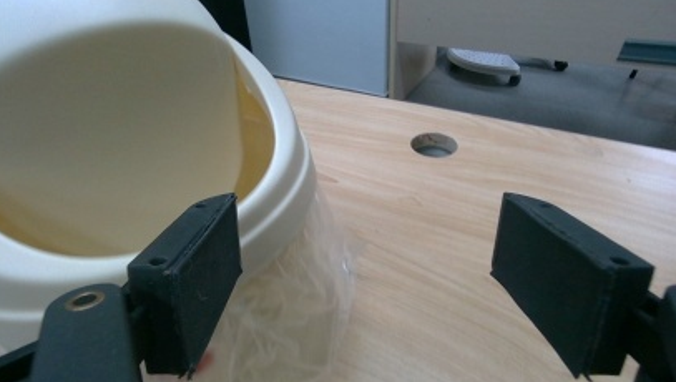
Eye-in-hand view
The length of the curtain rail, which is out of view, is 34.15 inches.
Tell me the distance between the spot at (x=97, y=239) and the cream bin located at (x=293, y=186). Tell me briefly. -> I'd say 7.3cm.
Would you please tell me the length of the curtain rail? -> 34.15 inches.
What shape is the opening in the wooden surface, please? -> The opening is round.
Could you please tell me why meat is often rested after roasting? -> Resting helps the meat keep more of its juices when it is carved.
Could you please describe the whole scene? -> A cream-coloured container with clear, crinkled plastic by it is on the left of a light wood-grain surface, with two black gripper fingers in the foreground. Behind the surface there are pale panels, and a grey floor can be seen beyond.
Determine the additional camera distance of the spot at (x=449, y=281) over the spot at (x=178, y=181). Tell me briefly. -> 11.3cm farther.
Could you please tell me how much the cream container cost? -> I'm sorry, but its price can't be told from the photo.
The cream bin located at (x=293, y=186) — depth? Tell me briefly. -> I'd say 12.7cm.
Let me know the depth of the spot at (x=553, y=256). Tell me briefly. -> Maybe 7.6cm.
